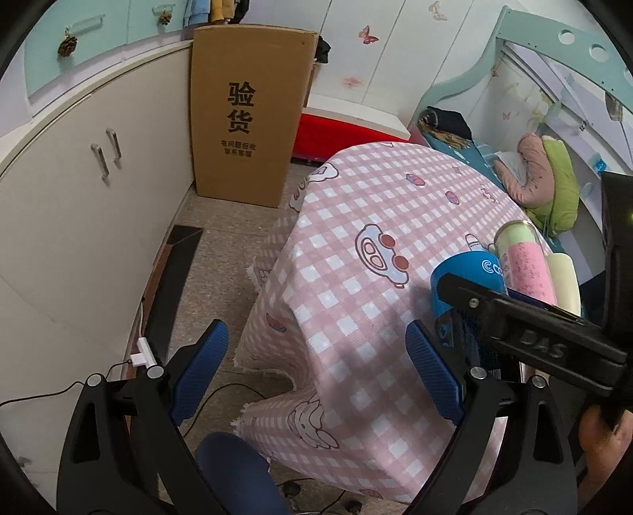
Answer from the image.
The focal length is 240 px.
Check if pixel (x=152, y=136) is closer to camera than pixel (x=425, y=114). Answer: Yes.
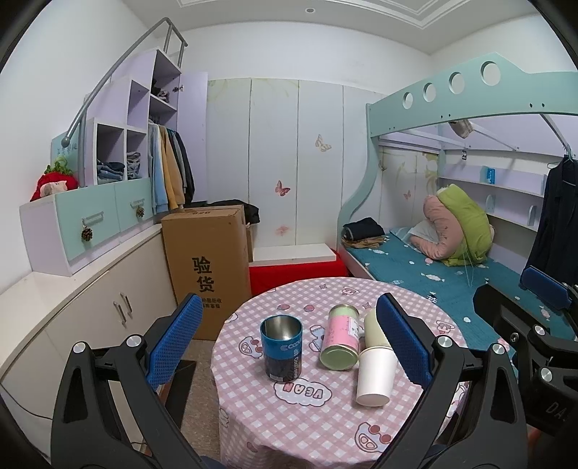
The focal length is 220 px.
Check if pixel (x=142, y=318) is closer to camera than pixel (x=394, y=292). Answer: No.
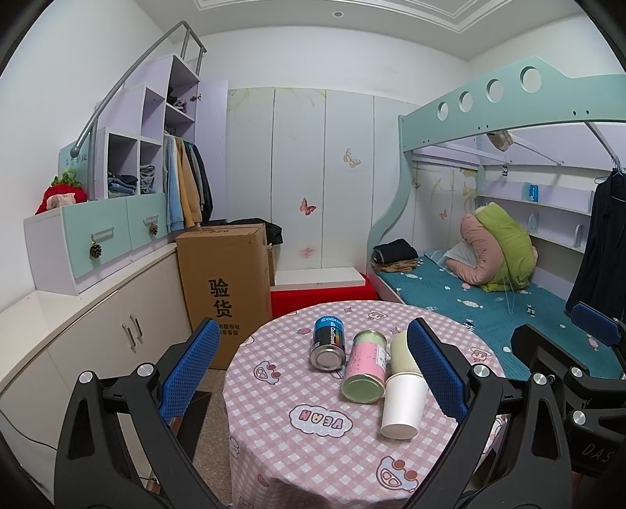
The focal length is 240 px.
Check if pixel (x=216, y=388) is closer to camera than pixel (x=306, y=420). Answer: No.
